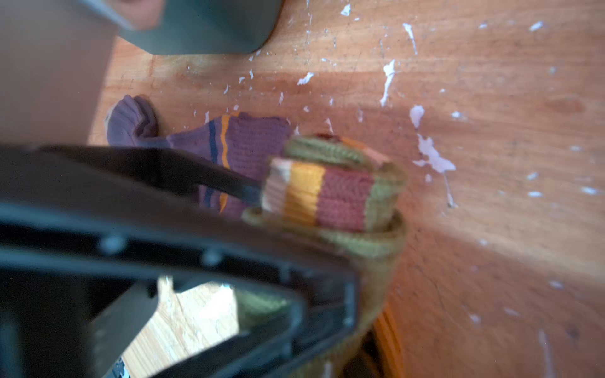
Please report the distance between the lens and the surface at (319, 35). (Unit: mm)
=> ~139 mm
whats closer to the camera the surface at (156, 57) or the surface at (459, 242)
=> the surface at (459, 242)
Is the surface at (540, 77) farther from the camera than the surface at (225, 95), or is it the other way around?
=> the surface at (225, 95)
